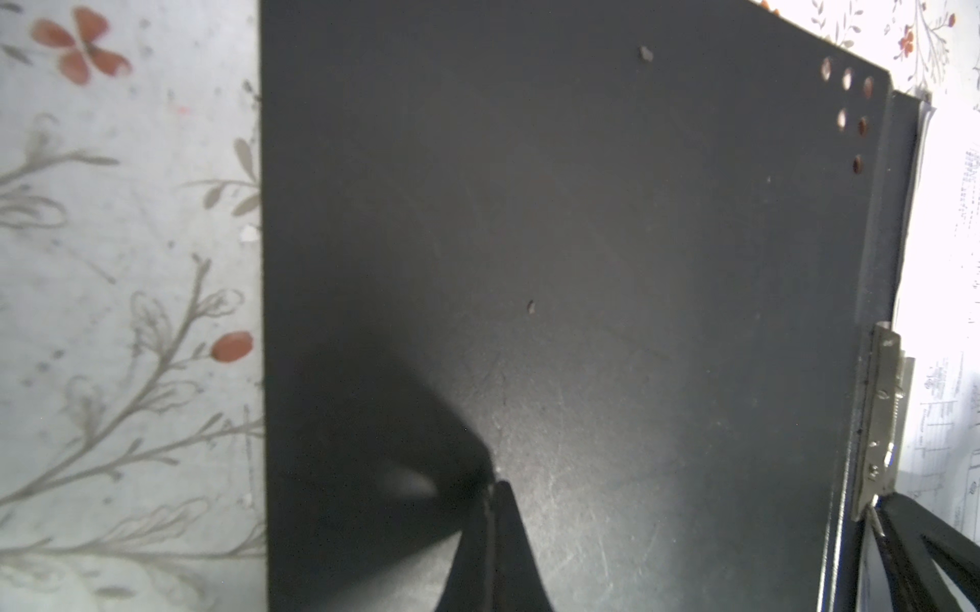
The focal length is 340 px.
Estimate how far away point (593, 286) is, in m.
0.10
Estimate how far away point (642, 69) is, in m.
0.10
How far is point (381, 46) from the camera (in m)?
0.07
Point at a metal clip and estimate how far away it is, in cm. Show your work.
Location: (889, 368)
Edges: (871, 505), (896, 333)
Size in pixels = sqrt((896 - 871)^2 + (505 - 333)^2) = 174 px
Actual size ≈ 8.0 cm
Distance from the camera = focal length * actual size / size in pixels = 340 * 8.0 / 174 = 15.6 cm
